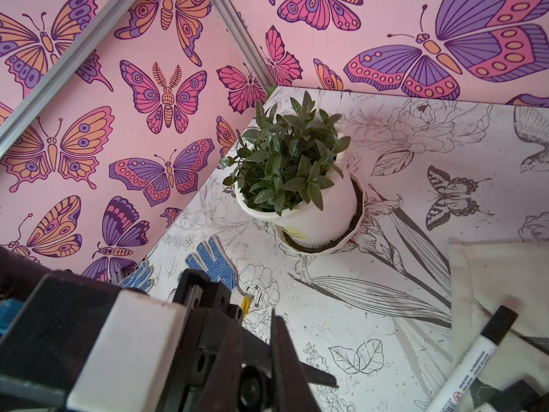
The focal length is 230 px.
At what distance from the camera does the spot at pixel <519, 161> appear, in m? I'd say 0.317 m.
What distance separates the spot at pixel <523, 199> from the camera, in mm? About 299 mm.
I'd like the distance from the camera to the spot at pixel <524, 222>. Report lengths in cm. Estimated at 28.8 cm.
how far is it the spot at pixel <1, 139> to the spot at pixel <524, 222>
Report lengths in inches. approx 33.5 in
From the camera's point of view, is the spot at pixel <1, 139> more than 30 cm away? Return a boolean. true
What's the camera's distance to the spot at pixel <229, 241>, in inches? Estimated at 20.0 in.
